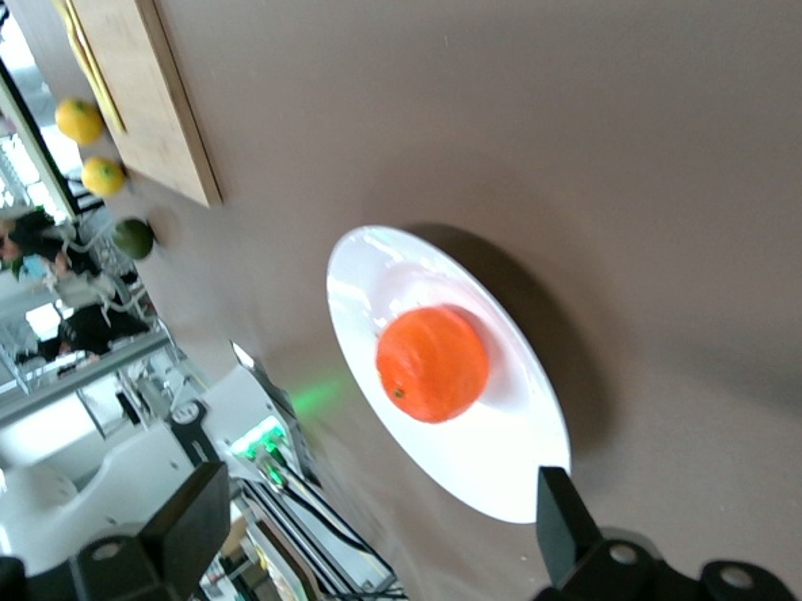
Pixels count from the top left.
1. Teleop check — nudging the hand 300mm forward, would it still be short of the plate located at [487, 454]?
no
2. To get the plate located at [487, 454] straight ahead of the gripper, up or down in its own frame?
Move the gripper down.
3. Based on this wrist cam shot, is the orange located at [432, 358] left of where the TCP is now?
no
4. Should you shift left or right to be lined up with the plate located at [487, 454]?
Looks like right.
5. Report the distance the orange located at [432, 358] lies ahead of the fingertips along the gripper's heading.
13.6cm or so.
